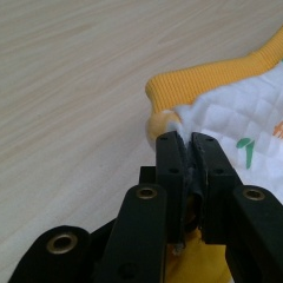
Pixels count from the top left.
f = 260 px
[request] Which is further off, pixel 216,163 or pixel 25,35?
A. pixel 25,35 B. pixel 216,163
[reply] A
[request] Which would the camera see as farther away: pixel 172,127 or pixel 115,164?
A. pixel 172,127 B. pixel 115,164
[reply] B
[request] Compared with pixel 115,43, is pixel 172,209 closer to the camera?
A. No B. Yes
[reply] B
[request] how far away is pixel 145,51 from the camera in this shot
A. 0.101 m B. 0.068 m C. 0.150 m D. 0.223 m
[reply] D
